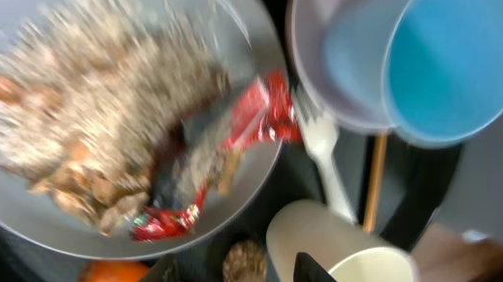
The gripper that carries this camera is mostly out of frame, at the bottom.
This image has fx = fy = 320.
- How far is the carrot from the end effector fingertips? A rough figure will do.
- Around 5 inches.
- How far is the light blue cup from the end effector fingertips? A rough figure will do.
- Around 6 inches.
